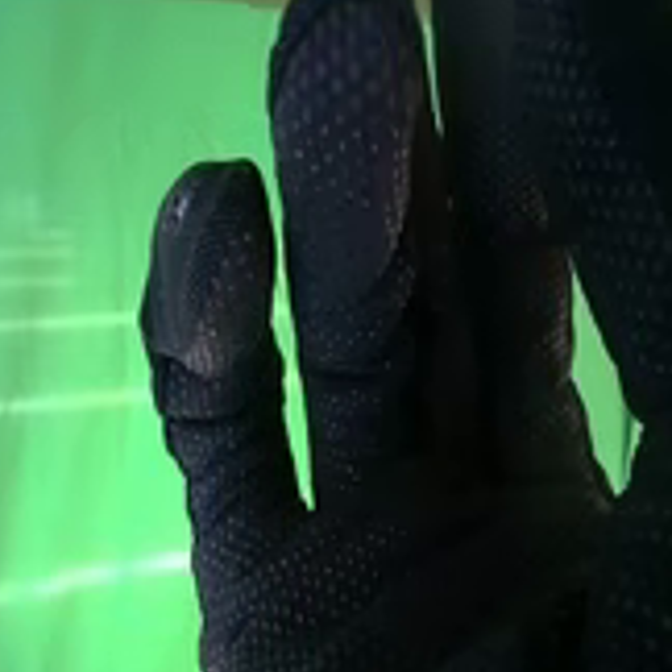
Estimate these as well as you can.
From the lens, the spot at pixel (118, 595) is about 91.7 cm away.
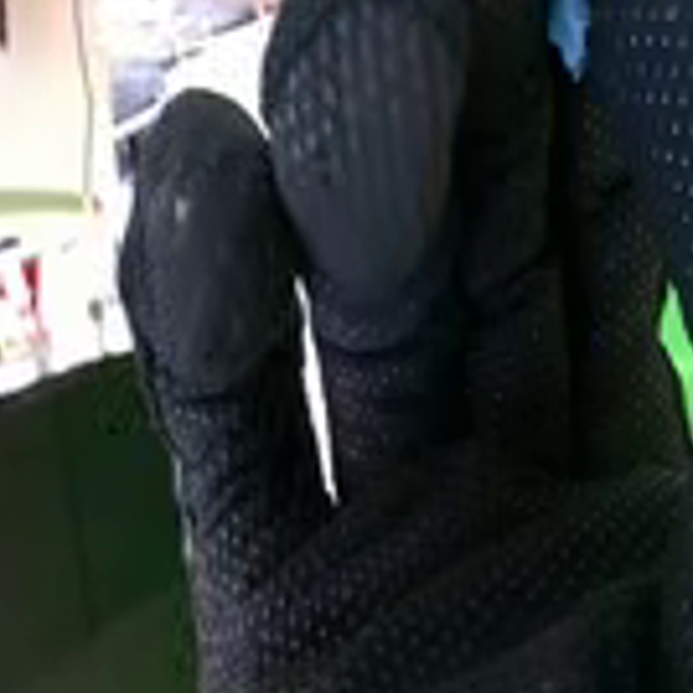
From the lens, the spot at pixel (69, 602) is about 64.0 cm away.
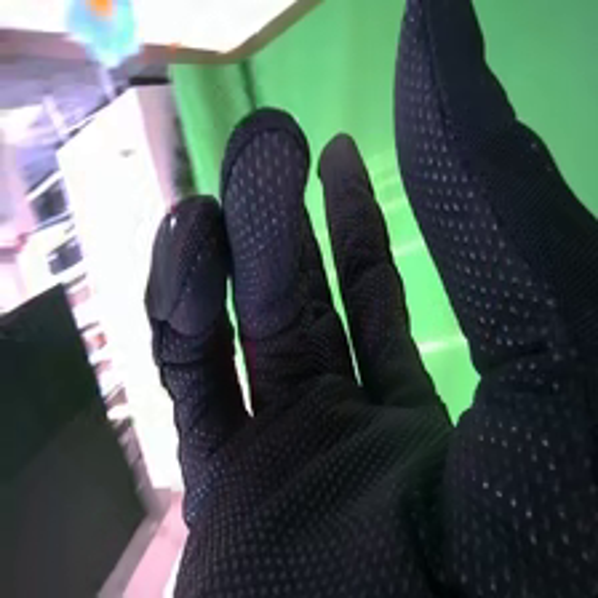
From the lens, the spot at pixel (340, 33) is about 81.9 cm away.
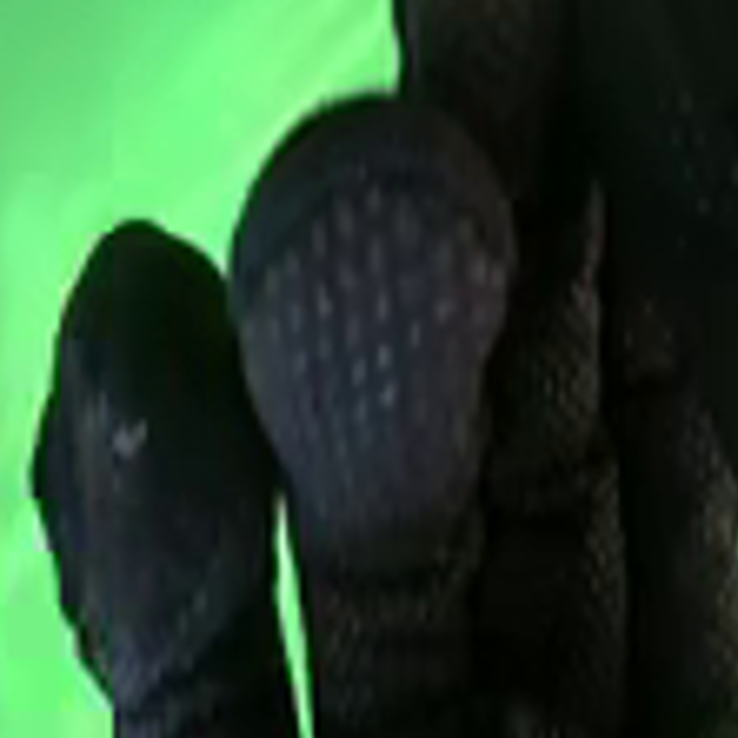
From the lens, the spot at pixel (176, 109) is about 83.3 cm away.
